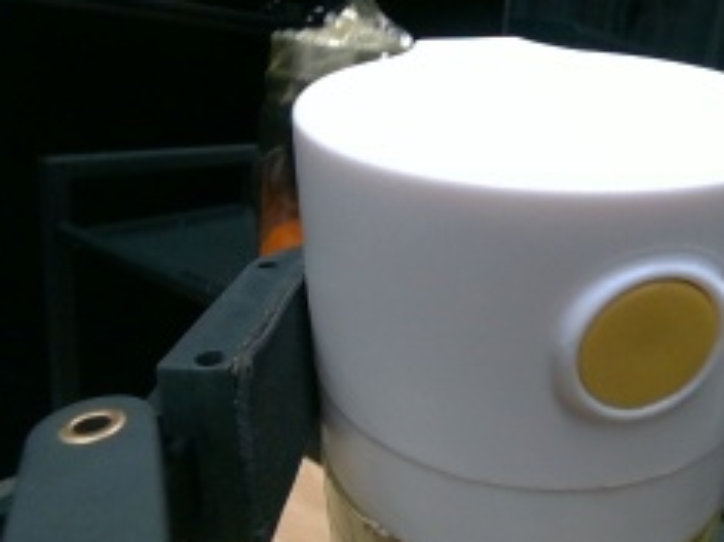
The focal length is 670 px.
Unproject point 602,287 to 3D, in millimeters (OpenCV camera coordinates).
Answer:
(22, 2, 59)

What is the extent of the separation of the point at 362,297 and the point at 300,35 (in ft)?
0.627

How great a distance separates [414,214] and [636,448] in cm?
3.5

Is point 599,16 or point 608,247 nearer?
point 608,247

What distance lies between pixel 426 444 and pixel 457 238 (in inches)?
0.96

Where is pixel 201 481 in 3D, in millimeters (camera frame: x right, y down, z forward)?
(-16, 22, 75)

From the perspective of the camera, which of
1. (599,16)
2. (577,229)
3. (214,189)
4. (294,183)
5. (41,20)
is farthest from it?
(599,16)

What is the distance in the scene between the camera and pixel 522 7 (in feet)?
7.697

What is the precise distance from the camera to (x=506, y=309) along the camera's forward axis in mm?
62

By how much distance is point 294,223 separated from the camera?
261 millimetres

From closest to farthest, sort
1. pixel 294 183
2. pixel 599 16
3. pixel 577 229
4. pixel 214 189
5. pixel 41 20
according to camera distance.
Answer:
pixel 577 229
pixel 294 183
pixel 41 20
pixel 214 189
pixel 599 16

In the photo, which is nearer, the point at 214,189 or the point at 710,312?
the point at 710,312

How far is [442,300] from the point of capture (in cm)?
6.4

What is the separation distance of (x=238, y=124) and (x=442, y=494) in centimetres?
139.5

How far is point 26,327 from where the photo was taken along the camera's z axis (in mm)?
1245

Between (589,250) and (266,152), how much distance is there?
209 mm

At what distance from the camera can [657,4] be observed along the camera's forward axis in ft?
6.659

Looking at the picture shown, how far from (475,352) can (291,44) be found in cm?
19.8

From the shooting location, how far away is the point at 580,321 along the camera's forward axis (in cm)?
6.1

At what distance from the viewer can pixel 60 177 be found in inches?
13.53

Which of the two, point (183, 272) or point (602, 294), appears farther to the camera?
point (183, 272)

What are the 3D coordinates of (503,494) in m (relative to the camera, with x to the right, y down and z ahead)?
(0.015, 0.024, 0.071)

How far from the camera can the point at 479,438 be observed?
0.226 feet
